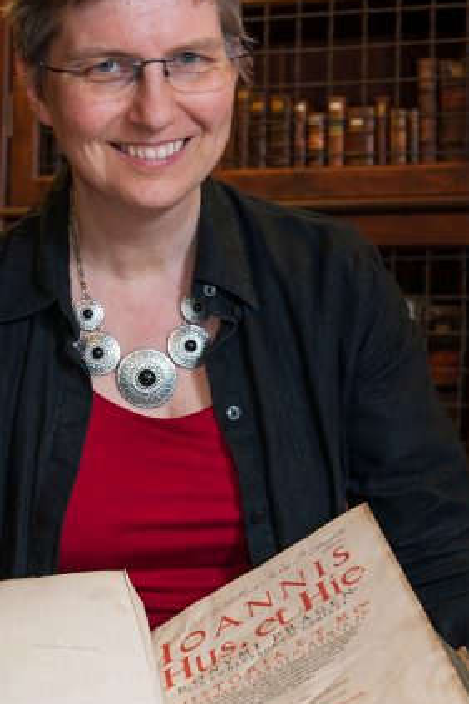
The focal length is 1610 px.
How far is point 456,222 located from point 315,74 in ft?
1.76

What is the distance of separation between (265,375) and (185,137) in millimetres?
225

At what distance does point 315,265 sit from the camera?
1.48m

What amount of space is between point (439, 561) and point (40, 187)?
5.00 ft

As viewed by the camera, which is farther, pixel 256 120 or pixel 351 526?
pixel 256 120

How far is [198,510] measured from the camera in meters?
1.43

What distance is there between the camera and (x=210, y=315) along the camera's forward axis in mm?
1464

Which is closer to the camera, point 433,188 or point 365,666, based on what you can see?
point 365,666

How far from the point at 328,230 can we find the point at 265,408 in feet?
0.64

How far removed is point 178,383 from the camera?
146 centimetres

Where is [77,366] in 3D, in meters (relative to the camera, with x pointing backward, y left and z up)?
(-1.45, 0.14, -0.01)

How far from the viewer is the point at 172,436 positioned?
145 cm

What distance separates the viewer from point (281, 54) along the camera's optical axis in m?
2.77

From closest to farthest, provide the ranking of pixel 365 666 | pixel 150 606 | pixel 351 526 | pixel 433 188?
pixel 365 666, pixel 351 526, pixel 150 606, pixel 433 188

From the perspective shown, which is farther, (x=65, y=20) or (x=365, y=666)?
(x=65, y=20)

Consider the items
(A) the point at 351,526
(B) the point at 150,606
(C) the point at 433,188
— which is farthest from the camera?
(C) the point at 433,188

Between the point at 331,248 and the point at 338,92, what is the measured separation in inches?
54.0

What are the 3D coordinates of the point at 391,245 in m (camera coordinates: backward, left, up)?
(-2.46, -0.24, 0.16)

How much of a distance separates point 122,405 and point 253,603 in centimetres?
58

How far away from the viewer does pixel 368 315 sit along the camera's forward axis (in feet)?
4.76

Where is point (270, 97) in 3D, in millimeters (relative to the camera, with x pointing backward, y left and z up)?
(-2647, -57, 412)

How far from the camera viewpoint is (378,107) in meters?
2.58

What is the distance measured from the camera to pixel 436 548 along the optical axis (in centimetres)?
131
